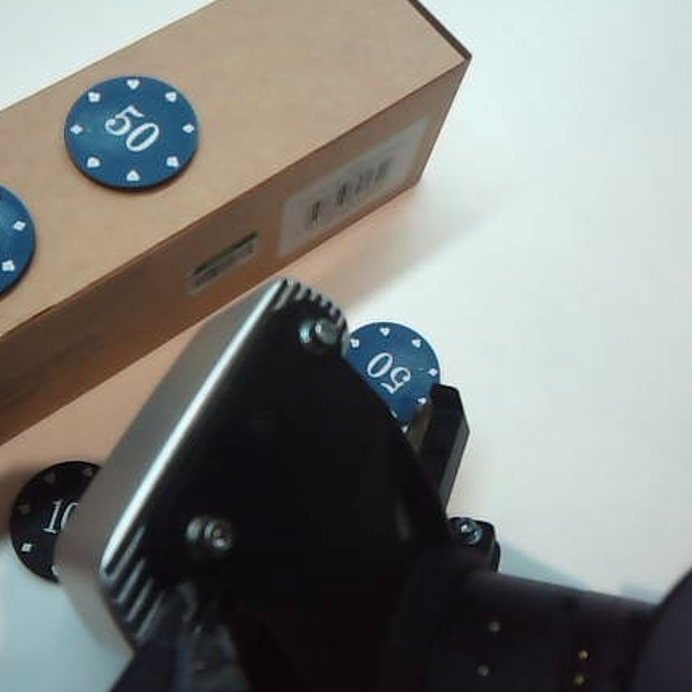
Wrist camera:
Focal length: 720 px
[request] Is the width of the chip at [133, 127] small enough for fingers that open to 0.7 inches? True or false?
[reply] false
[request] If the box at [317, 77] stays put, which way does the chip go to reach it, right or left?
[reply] right
